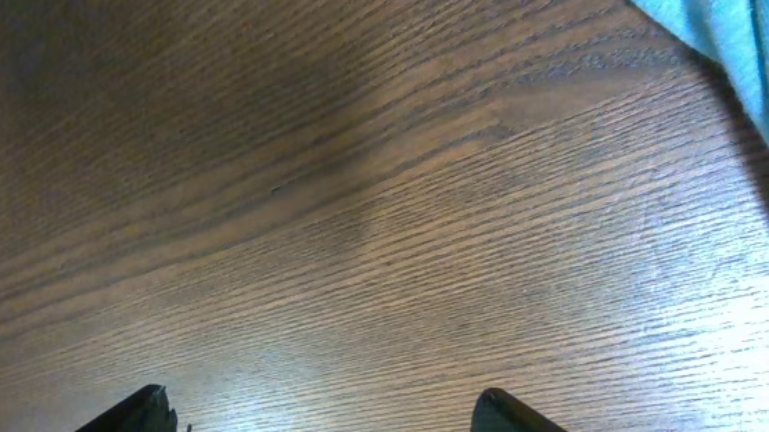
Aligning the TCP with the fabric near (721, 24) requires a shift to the right.
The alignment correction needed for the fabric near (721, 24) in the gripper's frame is 0.087 m to the right and 0.075 m up.
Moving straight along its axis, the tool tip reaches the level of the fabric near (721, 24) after 0.038 m.
